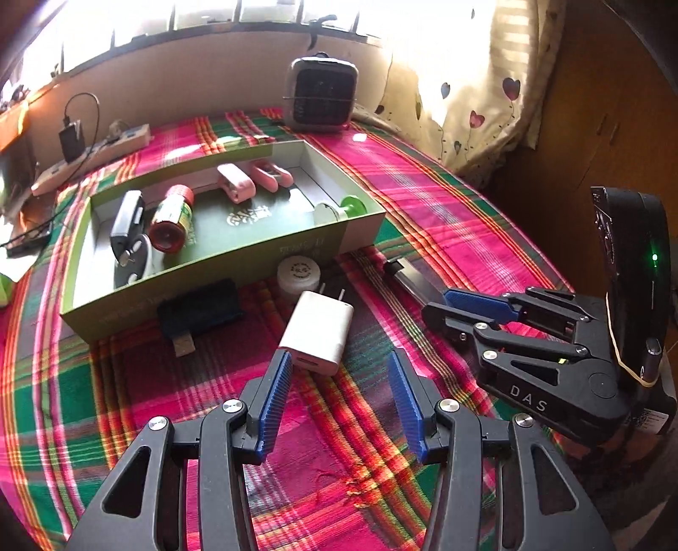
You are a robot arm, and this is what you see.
How much larger is the depth of the spot at column 407, row 93 than that of the spot at column 357, row 491? Use a full sentence. The front-to-back separation from the spot at column 357, row 491 back to the spot at column 407, row 93 is 16.1in.
When you look at this photo, can you tell me which of the two, the spot at column 405, row 243 or the spot at column 246, row 371, is positioned farther away from the camera that took it? Use a full sentence. Of the two, the spot at column 405, row 243 and the spot at column 246, row 371, the farther is the spot at column 405, row 243.
What's the z-distance of the spot at column 385, row 365 from the camera? Use a full sentence. The distance from the camera to the spot at column 385, row 365 comes out to 6.0in.
Please compare the spot at column 438, row 445 and the spot at column 380, row 466 and say which is nearer to the camera. Use a full sentence. Weighing the spot at column 438, row 445 against the spot at column 380, row 466 for camera distance, the nearer is the spot at column 438, row 445.
